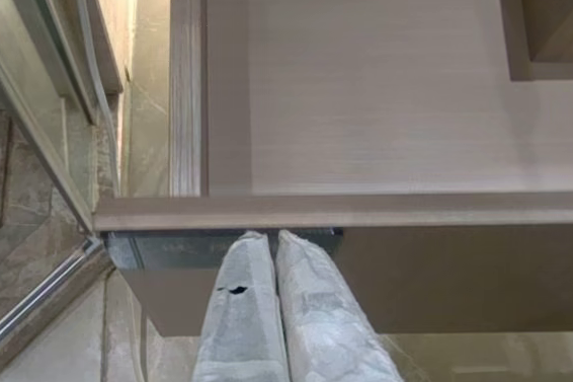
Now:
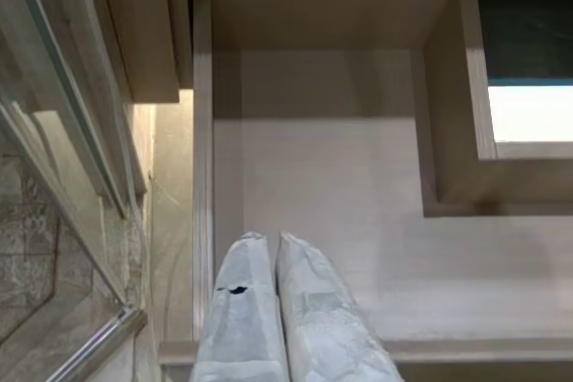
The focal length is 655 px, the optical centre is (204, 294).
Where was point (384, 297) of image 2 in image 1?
[453, 188]
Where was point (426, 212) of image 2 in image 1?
[515, 74]
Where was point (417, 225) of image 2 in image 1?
[502, 93]
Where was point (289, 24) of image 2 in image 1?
out of view
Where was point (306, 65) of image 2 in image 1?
out of view
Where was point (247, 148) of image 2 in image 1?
out of view
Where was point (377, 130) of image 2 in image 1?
out of view
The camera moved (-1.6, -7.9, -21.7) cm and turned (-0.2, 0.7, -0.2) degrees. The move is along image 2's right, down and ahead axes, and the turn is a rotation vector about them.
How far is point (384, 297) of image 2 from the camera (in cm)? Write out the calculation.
Same point in image 1: (453, 188)
Lens distortion: small
With the camera's turn undone = (453, 188) rotated by (0.2, -0.7, 0.2) degrees = (444, 187)
Disparity in y = 187 - 297 = -110 px
Pixels from centre = 187 - 294 = -107 px
Depth = (focal length * move down - pixels from centre * move ahead) / disparity = (655 * (-7.9) - (-107) * (-21.7)) / (-110) = (-5174.5 - 2321.9) / (-110) = -7496.4 / (-110) = 68.1 cm
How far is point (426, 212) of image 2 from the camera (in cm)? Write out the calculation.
Same point in image 1: (515, 74)
Lens distortion: too large to triangulate
Depth by eye: about 70.5 cm
